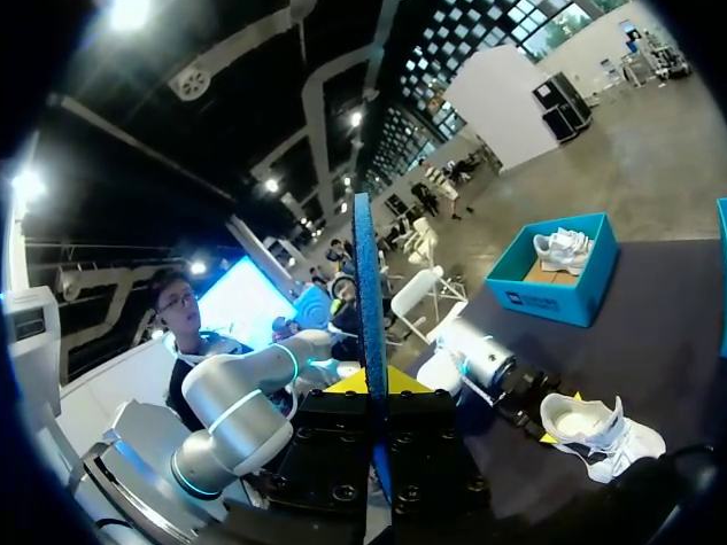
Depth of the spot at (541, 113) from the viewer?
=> Looks like 3259 millimetres.
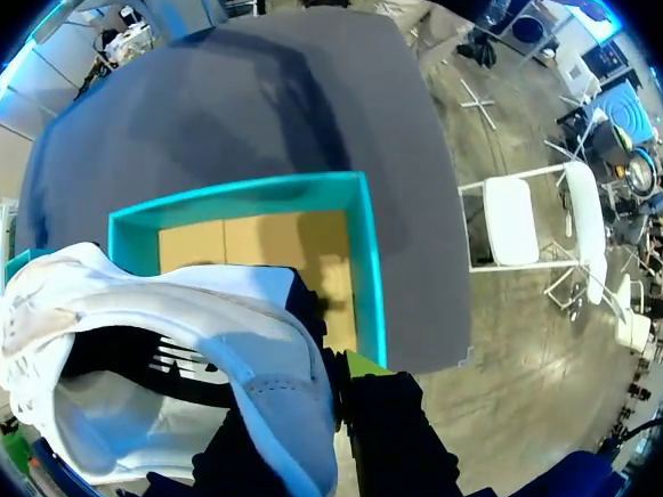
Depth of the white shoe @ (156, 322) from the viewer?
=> Looks like 71 millimetres.
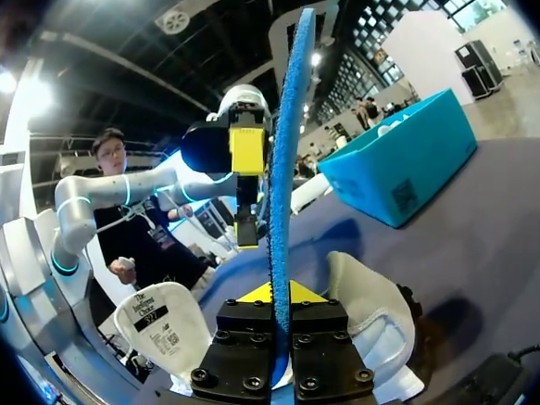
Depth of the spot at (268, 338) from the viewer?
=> Looks like 63 millimetres.
